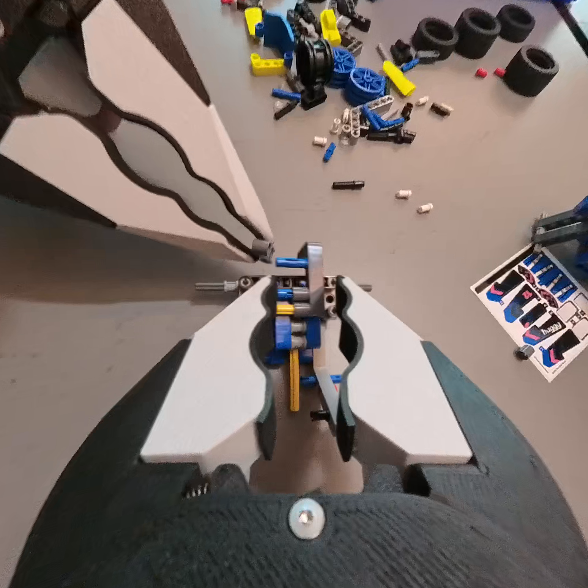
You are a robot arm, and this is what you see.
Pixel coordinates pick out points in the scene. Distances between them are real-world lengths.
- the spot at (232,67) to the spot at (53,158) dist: 21 cm
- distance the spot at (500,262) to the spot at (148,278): 25 cm
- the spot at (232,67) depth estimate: 27 cm
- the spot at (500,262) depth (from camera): 23 cm
